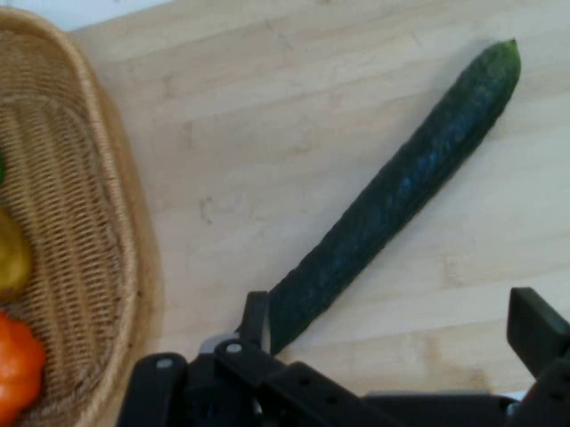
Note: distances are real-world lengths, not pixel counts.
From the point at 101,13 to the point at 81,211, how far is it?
0.189 metres

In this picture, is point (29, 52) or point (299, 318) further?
point (29, 52)

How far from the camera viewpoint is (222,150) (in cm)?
43.7

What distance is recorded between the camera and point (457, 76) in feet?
1.333

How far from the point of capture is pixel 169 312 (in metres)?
0.416

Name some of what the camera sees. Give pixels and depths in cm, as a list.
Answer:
- yellow vegetable [11, 253]: 41.1 cm
- pale wooden board [294, 116]: 43.0 cm
- dark green cucumber [401, 191]: 35.6 cm
- wicker basket [85, 241]: 43.6 cm

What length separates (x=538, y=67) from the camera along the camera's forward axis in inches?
15.46

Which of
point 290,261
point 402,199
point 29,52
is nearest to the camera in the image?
point 402,199

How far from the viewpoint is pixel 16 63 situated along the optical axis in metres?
0.471

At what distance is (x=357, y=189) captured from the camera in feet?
1.321

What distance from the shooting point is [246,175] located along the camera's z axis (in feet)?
1.402

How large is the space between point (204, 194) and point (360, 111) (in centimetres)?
13.9

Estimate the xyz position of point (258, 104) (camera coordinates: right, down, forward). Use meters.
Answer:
(-0.022, -0.089, 0.440)

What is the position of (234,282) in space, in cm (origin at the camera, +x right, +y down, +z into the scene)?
(-3.9, 5.3, 40.9)

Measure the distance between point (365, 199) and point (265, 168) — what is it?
0.316 ft

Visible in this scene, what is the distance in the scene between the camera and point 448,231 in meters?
0.378

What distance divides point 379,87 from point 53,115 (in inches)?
10.97

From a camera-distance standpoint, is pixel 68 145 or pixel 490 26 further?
pixel 68 145
